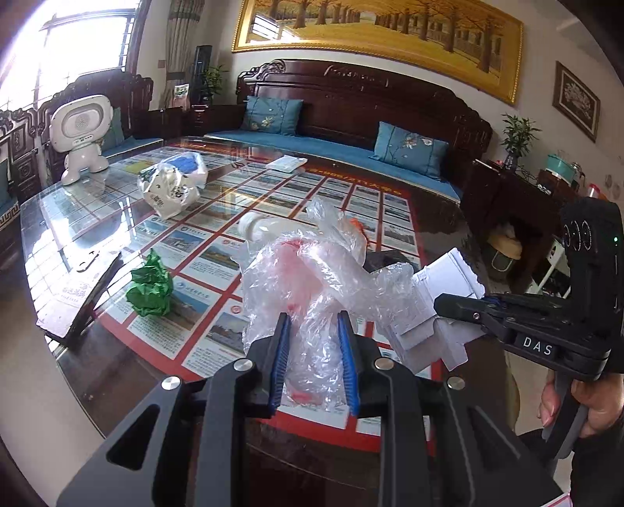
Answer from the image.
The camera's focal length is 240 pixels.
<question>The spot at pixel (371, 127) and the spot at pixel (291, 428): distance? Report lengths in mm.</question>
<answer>1813 millimeters</answer>
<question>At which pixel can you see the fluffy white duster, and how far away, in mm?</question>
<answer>fluffy white duster not visible</answer>
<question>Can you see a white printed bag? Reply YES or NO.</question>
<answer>YES</answer>
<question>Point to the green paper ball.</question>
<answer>(150, 288)</answer>
